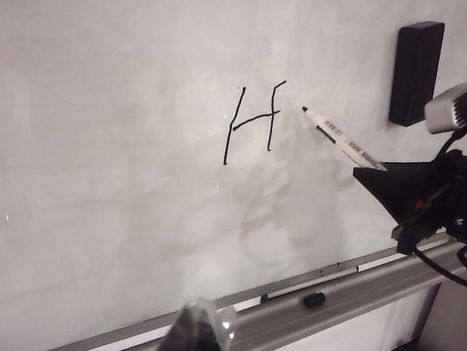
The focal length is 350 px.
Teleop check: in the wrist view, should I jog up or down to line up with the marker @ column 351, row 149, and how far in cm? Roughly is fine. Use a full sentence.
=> The up/down move of the end effector in its own frame that lines it up with the marker @ column 351, row 149 is 4 cm up.
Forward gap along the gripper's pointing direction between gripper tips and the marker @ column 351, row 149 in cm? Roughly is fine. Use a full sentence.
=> Ignoring sideways offset, the marker @ column 351, row 149 is ahead of the fingertips along the approach axis by 20 cm.
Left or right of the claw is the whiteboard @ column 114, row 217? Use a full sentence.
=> From the hand's current position, the whiteboard @ column 114, row 217 is to the left.
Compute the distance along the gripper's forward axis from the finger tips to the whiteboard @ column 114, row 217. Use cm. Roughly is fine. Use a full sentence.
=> Measured along the approach axis, the fingertips are short of the whiteboard @ column 114, row 217 by 14 cm.
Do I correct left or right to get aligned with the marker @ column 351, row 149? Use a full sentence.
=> Relative to my fingers, the marker @ column 351, row 149 is on my right.
